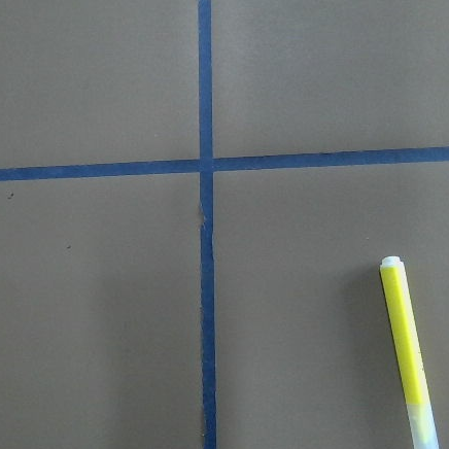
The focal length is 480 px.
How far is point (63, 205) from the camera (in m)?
0.380
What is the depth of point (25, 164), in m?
0.388
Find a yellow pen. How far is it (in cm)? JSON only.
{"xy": [408, 357], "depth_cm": 32.2}
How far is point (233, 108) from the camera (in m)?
0.367
